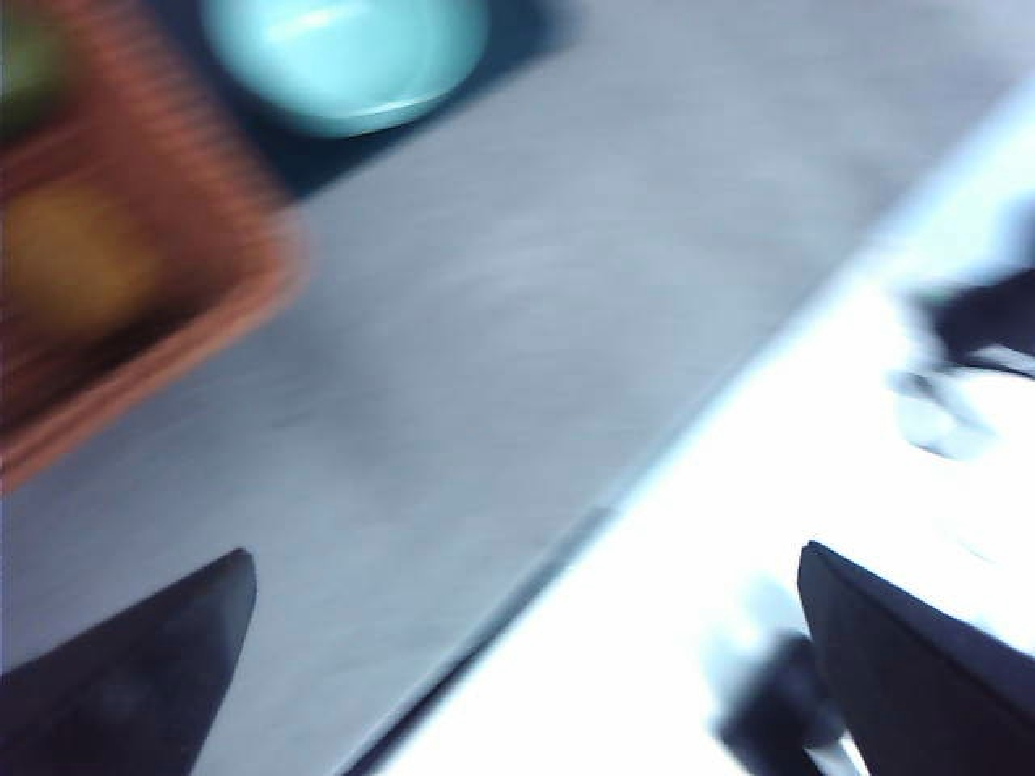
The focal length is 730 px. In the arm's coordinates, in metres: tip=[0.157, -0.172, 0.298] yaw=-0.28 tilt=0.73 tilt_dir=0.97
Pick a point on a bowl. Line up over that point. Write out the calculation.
Bowl: pixel (345, 57)
Spot straight below the gripper: (386, 619)
Offset right in the picture ≈ -0.045 m
Offset up in the picture ≈ 0.328 m
Picture right, in the arm's axes = (cos(yaw), sin(yaw)) = (cos(-0.28), sin(-0.28)) = (0.961, -0.276)
Picture up, in the arm's axes = (-sin(yaw), cos(yaw)) = (0.276, 0.961)
Move = offset right * picture right + offset up * picture up = -0.045 * (0.961, -0.276) + 0.328 * (0.276, 0.961) = (0.047, 0.328) m
Goal = tip + move = (0.157, -0.172) + (0.047, 0.328) = (0.204, 0.156) m
Length of the move = sqrt(0.047^2 + 0.328^2) = 0.331 m
Lined up before the move (within 0.02 m)? 0.331 >= 0.02, so no
